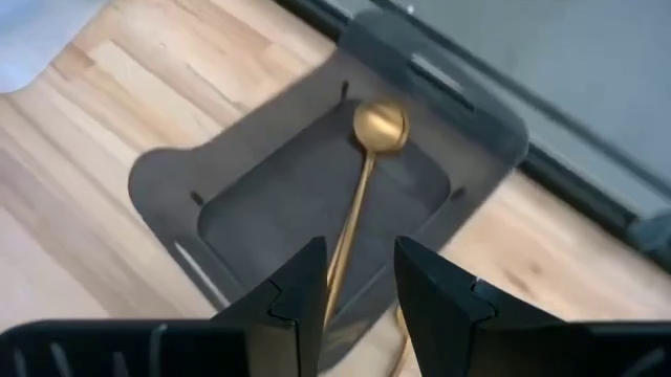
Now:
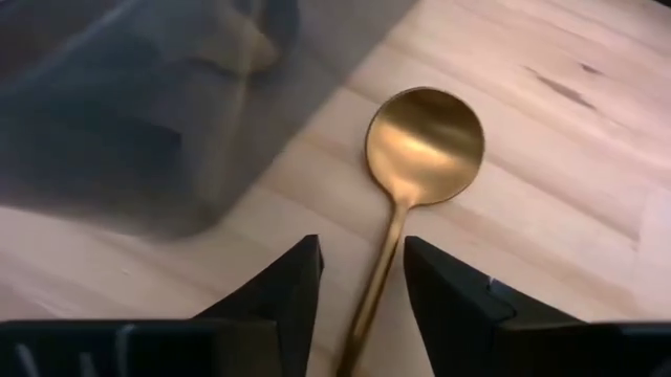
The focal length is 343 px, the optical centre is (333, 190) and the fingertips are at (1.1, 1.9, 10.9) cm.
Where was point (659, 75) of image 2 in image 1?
[578, 281]
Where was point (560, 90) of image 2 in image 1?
[514, 281]
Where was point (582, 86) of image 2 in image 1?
[529, 280]
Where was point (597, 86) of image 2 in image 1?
[538, 282]
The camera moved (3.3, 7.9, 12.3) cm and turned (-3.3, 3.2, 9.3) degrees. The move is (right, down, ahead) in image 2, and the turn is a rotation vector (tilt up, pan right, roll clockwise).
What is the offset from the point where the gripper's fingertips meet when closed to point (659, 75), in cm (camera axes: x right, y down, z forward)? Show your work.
Match in image 1: (578, 281)
Lens distortion: small
Corrected for the turn = (578, 281) rotated by (3.3, -3.2, -9.3) degrees = (557, 220)
Parallax in y = 220 − 75 = 145 px
Pixels from centre = 220 − 190 = 30 px
Depth = (focal length × move down − pixels from centre × move ahead) / parallax = (343 × 7.9 − 30 × 12.3) / 145 = (2709.7 − 369) / 145 = 2340.7 / 145 = 16.1 cm
Right of the camera ≈ 15.5 cm
Down from the camera ≈ -5.4 cm
From the fingertips = (right, down, depth) − fingertips = (15.5, -5.4, 16.1) − (1.1, 1.9, 10.9) = (14.4, -7.3, 5.2) cm
Would closing now pinch that exact spot? no
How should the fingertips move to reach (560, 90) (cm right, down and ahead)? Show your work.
Match in image 1: (514, 281)
Lens distortion: small
Corrected for the turn = (514, 281) rotated by (3.3, -3.2, -9.3) degrees = (499, 230)
Parallax in y = 230 − 90 = 140 px
Pixels from centre = 230 − 190 = 40 px
Depth = (focal length × move down − pixels from centre × move ahead) / parallax = (343 × 7.9 − 40 × 12.3) / 140 = (2709.7 − 492) / 140 = 2217.7 / 140 = 15.8 cm
Right of the camera ≈ 10.6 cm
Down from the camera ≈ -4.7 cm
From the fingertips = (right, down, depth) − fingertips = (10.6, -4.7, 15.8) − (1.1, 1.9, 10.9) = (9.5, -6.6, 4.9) cm
Would closing now pinch that exact spot? no
